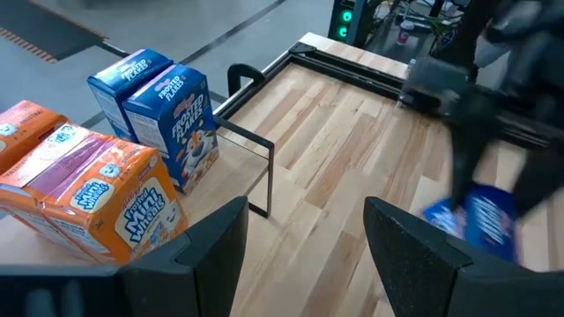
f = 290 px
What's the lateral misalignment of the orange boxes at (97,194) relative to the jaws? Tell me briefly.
Maybe 13.2 centimeters left.
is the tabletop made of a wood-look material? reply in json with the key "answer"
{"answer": "yes"}
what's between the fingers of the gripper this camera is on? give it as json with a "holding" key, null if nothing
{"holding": null}
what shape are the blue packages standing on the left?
they're rectangular boxes.
